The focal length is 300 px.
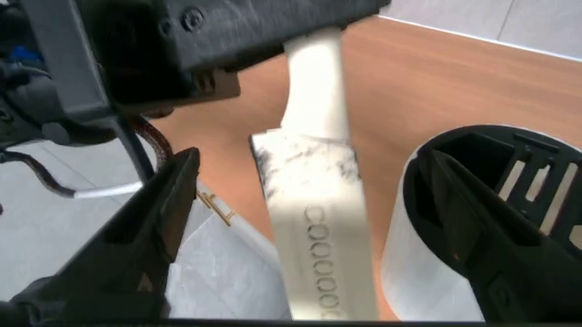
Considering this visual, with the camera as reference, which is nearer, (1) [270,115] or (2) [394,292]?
(2) [394,292]

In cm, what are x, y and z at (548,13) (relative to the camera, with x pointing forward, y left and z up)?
(51.5, -45.7, 26.6)

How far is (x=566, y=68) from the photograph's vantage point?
556 mm

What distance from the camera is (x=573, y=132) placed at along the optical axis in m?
0.473

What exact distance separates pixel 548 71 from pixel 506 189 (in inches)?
20.34

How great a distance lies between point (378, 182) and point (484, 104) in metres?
0.270

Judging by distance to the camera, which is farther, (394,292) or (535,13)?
(535,13)

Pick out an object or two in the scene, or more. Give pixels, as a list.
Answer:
- marbled blade [313,200]

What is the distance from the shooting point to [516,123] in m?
0.506

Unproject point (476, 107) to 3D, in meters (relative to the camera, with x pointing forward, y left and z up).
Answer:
(0.546, -0.350, 0.106)

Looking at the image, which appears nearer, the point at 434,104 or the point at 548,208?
the point at 548,208

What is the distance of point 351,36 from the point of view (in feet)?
2.535

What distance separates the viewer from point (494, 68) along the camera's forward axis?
0.605 metres

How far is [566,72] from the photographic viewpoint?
556 mm

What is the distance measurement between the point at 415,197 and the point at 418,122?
1.172 ft

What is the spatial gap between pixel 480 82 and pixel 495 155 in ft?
1.367

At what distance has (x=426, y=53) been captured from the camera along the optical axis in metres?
0.678

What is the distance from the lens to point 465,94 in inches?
22.57
